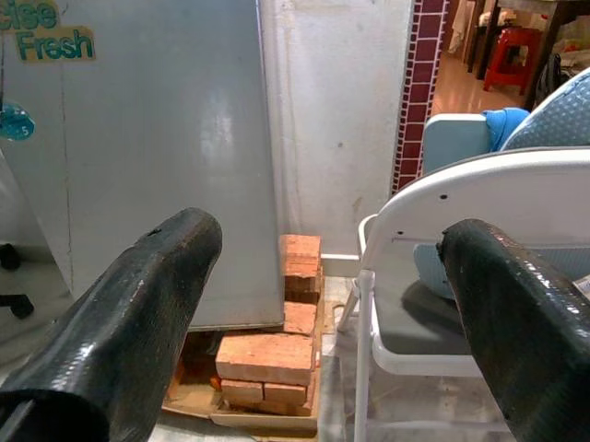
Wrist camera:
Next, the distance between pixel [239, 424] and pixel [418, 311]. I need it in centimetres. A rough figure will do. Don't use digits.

fifty-one centimetres

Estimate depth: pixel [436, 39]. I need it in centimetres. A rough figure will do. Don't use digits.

eighty-seven centimetres

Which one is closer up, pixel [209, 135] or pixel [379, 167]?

pixel [209, 135]

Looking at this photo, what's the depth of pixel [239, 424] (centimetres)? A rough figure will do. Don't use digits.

eighty-five centimetres

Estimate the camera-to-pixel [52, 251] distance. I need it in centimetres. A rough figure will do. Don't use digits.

seventy-two centimetres

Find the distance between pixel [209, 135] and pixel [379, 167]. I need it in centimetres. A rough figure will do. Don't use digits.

sixty centimetres

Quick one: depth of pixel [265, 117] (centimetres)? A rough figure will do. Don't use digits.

fifty-nine centimetres

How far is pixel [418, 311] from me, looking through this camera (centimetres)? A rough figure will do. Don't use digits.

sixty-three centimetres

